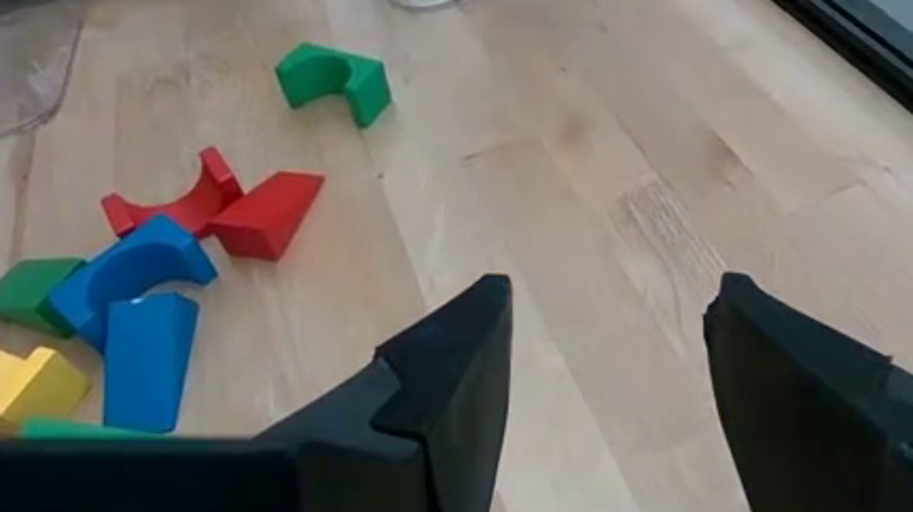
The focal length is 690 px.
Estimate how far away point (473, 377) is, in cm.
7.3
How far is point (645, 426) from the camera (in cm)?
28.1
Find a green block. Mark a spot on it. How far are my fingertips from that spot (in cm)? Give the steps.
Where the fingertips would meet: at (620, 297), depth: about 10.9 cm
Green block: at (320, 72), depth: about 42.2 cm
Ahead = object depth - fingertip depth = 42.2 - 10.9 = 31.3 cm
Right of the fingertips: about -15.4 cm
Down from the fingertips: about -8.4 cm
Distance = sqrt(ahead^2 + right^2 + down^2) = sqrt(31.3^2 + (-15.4)^2 + (-8.4)^2) = 35.9 cm
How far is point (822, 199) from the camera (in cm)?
35.9
